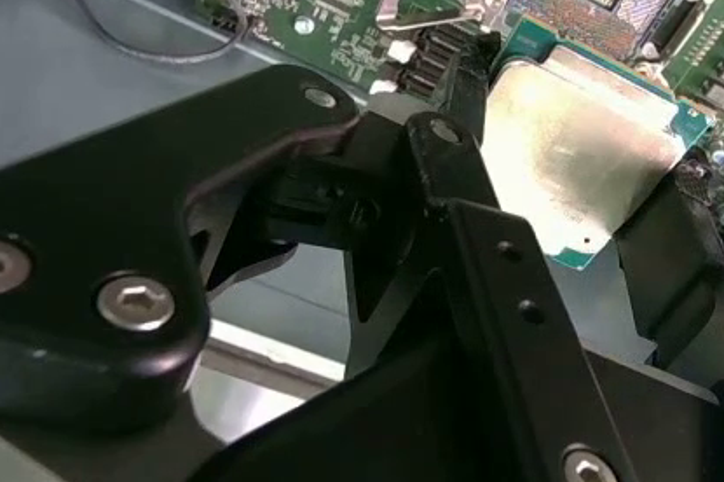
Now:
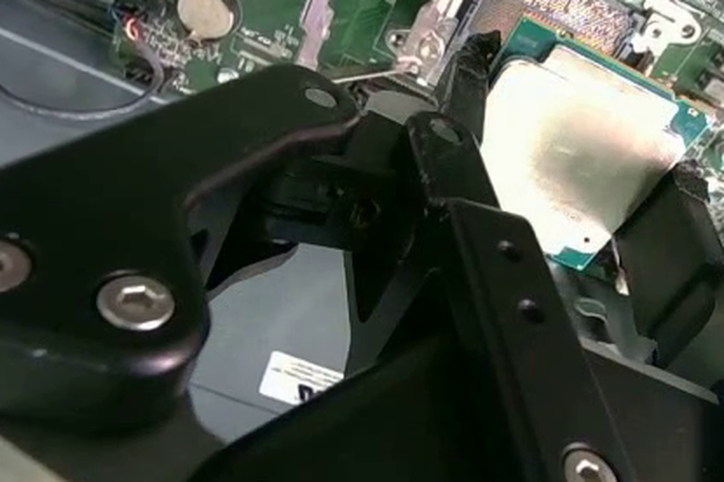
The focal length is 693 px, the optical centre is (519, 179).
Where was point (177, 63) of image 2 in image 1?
[257, 12]
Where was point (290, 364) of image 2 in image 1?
hidden
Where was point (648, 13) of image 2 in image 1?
out of view
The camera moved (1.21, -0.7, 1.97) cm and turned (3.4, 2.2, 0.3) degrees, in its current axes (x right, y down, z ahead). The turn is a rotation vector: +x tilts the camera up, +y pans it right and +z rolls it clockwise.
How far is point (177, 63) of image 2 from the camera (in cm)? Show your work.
In image 1: (257, 12)
Lens distortion: small
Corrected for the turn = (257, 12) rotated by (-3.4, -2.2, -0.3) degrees = (229, 54)
Disparity in x = 229 - 177 = 52 px
Pixels from centre = 229 - 519 = -290 px
Depth = (focal length * move right - pixels from centre * move ahead) / disparity = (693 * 1.21 - (-290) * 1.97) / 52 = (838.53 - (-571.3)) / 52 = 1409.83 / 52 = 27.1 cm
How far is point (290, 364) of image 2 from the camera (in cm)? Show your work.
In image 1: hidden, so can't triangulate
Estimated depth: about 20.5 cm
